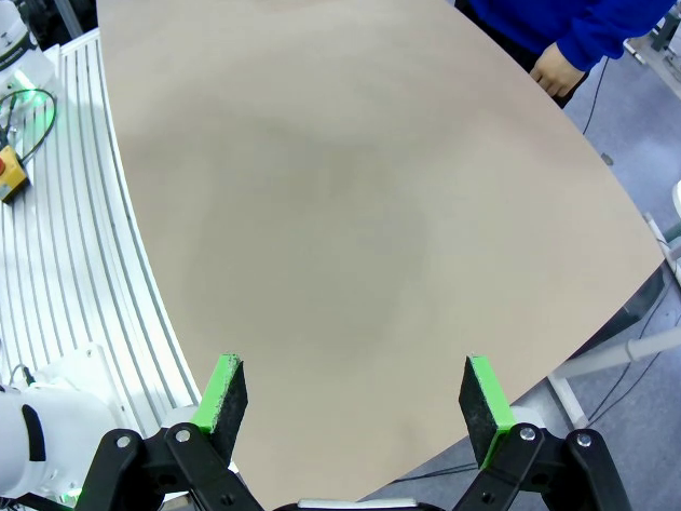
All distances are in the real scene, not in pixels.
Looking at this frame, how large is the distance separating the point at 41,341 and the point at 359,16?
0.717 meters

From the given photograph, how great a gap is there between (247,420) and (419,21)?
2.037ft

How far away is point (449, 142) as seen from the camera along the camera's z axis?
46.0cm

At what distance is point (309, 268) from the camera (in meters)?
0.389

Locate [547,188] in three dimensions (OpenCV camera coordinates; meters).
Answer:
(0.260, -0.085, 0.446)

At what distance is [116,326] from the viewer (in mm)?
495

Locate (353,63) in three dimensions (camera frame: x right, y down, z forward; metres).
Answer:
(0.018, -0.268, 0.506)

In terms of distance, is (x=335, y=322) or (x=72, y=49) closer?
(x=335, y=322)

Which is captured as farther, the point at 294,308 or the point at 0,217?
the point at 0,217

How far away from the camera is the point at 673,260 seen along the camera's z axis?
54.01 inches

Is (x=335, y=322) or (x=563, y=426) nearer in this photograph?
(x=335, y=322)

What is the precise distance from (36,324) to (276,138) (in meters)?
0.475

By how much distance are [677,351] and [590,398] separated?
0.588 meters

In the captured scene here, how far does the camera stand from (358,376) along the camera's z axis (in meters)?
0.351

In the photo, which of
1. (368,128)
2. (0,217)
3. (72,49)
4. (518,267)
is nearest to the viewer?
(518,267)

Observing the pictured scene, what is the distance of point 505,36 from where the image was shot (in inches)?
28.44

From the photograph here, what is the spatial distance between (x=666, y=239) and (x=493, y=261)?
68.76 inches

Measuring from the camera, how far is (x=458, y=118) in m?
0.477

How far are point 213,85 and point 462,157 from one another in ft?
1.106

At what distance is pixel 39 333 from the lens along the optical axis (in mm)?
481

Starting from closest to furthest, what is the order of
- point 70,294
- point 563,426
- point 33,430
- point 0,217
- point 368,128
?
1. point 33,430
2. point 368,128
3. point 70,294
4. point 0,217
5. point 563,426

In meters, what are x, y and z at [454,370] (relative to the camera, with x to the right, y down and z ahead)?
(0.110, 0.109, 0.358)

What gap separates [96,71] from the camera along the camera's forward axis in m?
0.693
